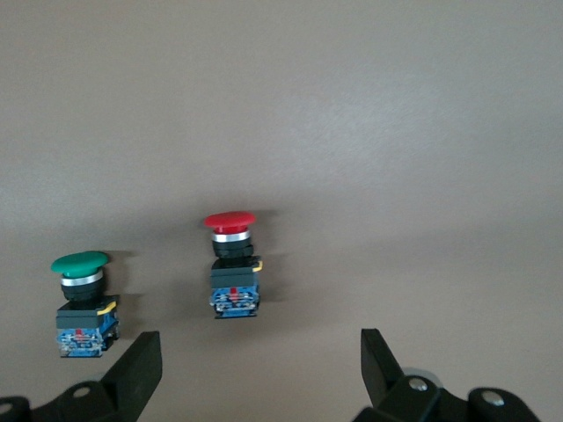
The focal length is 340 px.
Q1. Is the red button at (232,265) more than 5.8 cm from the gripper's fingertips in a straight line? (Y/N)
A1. Y.

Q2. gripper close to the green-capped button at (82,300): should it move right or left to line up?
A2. Left.

